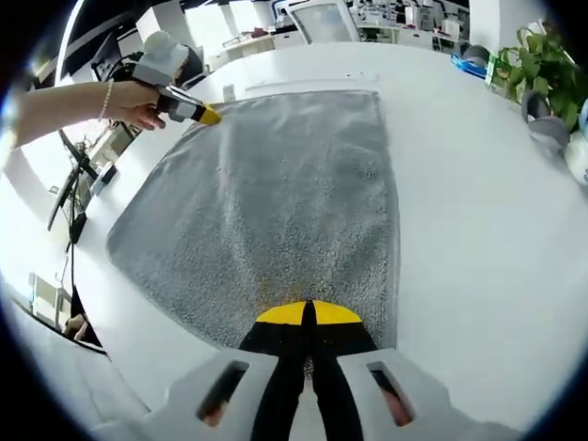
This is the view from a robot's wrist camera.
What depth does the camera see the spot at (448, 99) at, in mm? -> 223
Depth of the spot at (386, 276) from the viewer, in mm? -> 120
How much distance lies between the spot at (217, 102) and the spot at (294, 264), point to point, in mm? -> 439
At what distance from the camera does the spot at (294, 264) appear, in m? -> 0.140
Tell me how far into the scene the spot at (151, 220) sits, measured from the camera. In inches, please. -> 8.2
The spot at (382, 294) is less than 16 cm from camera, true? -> yes
